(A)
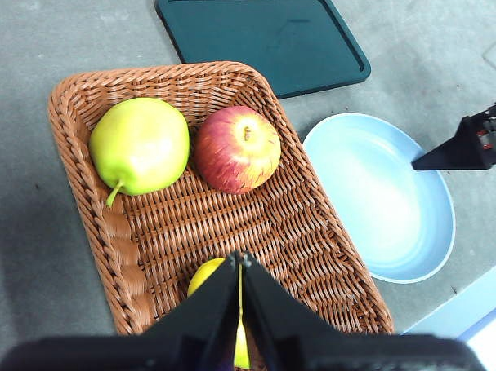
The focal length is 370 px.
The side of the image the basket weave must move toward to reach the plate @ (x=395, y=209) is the right.
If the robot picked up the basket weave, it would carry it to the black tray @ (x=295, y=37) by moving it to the right in the frame.
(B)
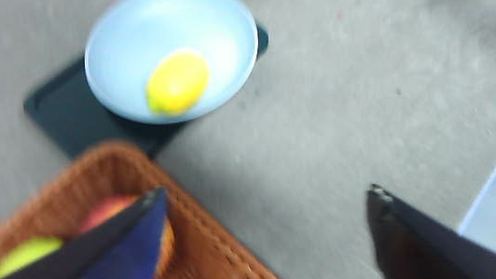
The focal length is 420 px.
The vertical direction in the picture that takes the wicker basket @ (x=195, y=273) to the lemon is up.
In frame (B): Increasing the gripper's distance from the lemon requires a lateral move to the right.
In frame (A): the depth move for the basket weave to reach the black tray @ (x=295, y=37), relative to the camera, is farther
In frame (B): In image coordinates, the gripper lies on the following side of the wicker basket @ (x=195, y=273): right.
